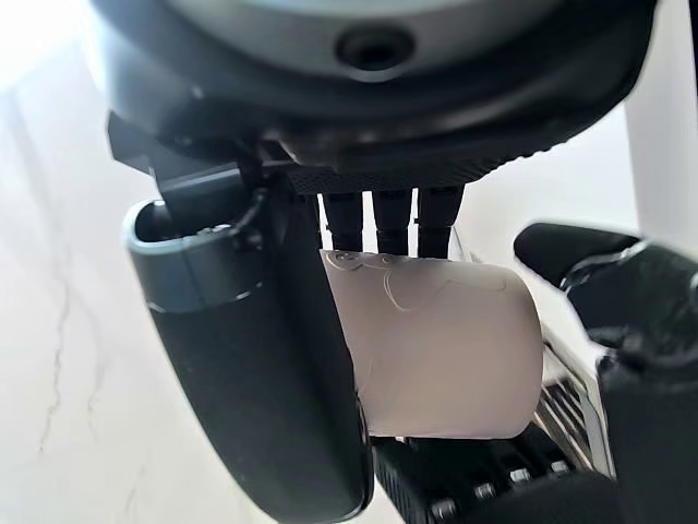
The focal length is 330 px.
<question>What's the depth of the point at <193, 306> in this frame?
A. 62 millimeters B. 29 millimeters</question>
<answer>A. 62 millimeters</answer>
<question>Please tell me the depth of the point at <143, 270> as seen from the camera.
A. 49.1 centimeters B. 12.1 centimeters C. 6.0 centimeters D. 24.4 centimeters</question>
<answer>C. 6.0 centimeters</answer>
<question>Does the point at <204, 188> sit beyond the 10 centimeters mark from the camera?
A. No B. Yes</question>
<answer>A. No</answer>
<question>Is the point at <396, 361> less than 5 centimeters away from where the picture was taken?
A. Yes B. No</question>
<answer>B. No</answer>
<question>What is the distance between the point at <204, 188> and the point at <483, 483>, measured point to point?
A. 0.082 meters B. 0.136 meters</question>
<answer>B. 0.136 meters</answer>
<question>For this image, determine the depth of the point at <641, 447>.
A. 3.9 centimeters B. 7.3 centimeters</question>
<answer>B. 7.3 centimeters</answer>
